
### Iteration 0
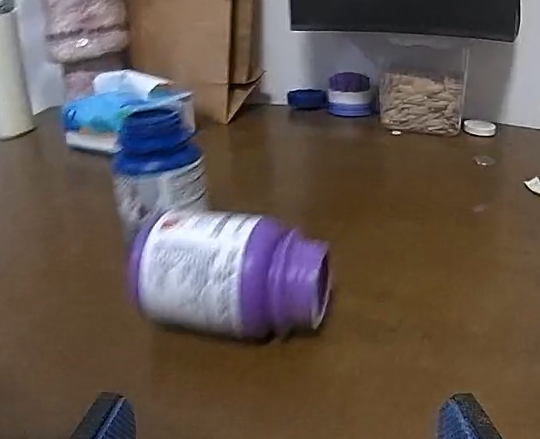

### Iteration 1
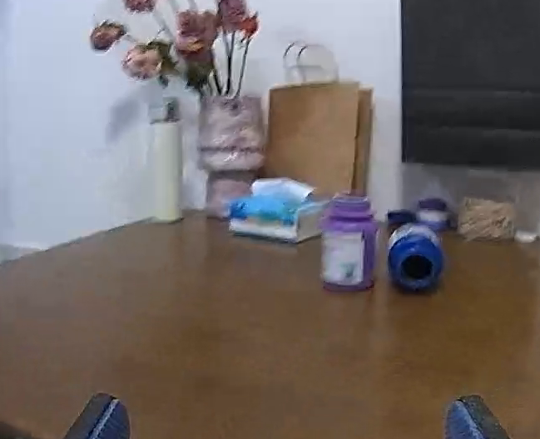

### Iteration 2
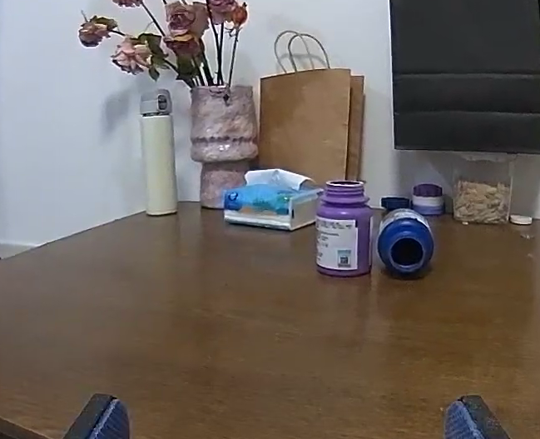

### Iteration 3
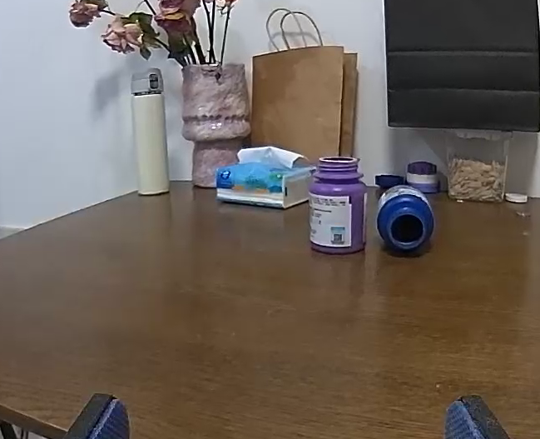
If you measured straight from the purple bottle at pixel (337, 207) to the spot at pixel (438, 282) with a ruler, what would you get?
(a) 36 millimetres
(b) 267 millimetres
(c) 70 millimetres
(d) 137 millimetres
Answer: d
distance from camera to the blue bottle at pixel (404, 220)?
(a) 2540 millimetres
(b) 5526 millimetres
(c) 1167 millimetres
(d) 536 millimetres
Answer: d
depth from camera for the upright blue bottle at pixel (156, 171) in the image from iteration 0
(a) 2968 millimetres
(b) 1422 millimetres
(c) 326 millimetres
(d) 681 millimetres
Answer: c
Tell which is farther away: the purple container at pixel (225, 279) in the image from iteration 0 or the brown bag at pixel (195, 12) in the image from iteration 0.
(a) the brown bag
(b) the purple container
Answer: a
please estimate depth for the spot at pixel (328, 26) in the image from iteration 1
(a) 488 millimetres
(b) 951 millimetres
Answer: b
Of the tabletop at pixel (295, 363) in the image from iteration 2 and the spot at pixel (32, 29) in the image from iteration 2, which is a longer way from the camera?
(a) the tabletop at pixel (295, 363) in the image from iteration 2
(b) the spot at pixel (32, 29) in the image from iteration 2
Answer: b
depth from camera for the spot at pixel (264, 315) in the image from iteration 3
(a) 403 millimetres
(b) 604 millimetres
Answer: a
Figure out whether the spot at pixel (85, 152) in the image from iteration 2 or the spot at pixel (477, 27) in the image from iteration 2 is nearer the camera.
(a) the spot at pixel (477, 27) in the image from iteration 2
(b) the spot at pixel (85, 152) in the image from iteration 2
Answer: a
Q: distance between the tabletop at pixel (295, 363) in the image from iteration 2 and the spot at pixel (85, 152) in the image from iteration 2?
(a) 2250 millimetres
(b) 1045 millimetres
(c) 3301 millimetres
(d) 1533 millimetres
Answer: b
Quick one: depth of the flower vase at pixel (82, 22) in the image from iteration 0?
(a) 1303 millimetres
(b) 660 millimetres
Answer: b
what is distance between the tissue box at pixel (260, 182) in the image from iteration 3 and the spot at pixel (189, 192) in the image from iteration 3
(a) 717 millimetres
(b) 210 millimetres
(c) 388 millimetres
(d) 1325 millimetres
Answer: b
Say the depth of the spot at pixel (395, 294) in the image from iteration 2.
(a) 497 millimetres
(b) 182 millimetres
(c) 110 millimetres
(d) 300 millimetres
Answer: a
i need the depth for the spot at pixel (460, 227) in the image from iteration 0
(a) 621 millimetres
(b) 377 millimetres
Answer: b
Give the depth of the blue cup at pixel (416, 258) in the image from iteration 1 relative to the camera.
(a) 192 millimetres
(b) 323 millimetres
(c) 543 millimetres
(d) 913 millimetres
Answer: c
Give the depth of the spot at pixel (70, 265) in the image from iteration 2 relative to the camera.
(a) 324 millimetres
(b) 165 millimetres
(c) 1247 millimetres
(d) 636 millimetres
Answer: d
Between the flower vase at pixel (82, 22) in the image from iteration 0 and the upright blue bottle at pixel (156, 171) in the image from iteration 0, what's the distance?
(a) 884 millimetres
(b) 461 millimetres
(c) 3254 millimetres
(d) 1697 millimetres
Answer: b
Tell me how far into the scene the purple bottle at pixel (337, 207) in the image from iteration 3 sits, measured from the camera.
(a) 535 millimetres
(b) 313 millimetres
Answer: a
